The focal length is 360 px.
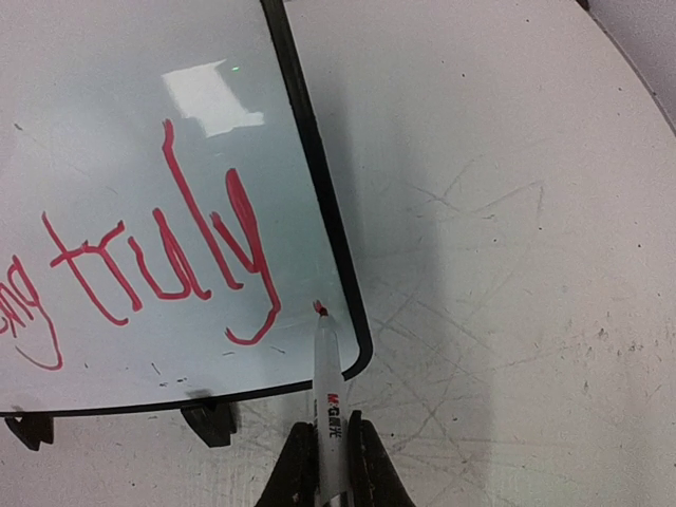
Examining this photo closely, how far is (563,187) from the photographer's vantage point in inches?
8.41

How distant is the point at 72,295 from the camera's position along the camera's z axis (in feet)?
0.424

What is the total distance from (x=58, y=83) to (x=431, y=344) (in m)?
0.203

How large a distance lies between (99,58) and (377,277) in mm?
173

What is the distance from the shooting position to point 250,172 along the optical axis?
0.109 m

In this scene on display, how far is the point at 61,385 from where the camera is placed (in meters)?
0.159

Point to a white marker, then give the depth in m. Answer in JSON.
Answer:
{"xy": [329, 391], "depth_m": 0.101}

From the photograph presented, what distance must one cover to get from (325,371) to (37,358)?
0.164 meters

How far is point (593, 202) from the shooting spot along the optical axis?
8.10 inches

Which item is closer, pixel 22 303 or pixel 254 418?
pixel 22 303

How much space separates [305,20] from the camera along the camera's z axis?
13.30 inches

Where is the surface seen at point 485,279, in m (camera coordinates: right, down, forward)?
(0.089, 0.014, 0.197)

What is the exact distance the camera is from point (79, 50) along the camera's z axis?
0.082 meters

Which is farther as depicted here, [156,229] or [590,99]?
[590,99]

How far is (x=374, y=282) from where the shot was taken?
207mm

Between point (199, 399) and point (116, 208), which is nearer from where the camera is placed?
point (116, 208)

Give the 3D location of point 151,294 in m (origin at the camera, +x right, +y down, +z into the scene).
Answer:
(-0.070, 0.015, 0.131)

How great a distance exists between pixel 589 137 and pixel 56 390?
16.17 inches
